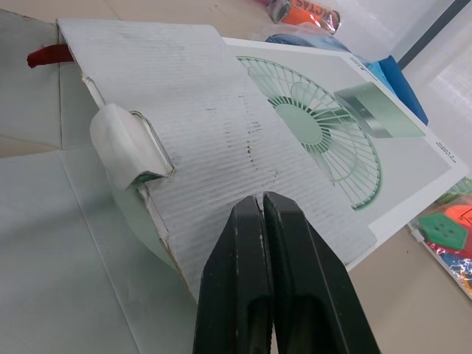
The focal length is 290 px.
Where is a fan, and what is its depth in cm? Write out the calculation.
Position in the image: (328, 132)
Edge pixels: (272, 62), (377, 192)
Size in pixels = sqrt((377 - 272)**2 + (192 - 62)**2) = 167 px
True size ~ 10.0 cm
Depth = focal length * true size / size in pixels = 290 * 10.0 / 167 = 17.4 cm
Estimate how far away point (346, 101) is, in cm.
19.4
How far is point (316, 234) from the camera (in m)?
0.074
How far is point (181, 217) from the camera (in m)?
0.095
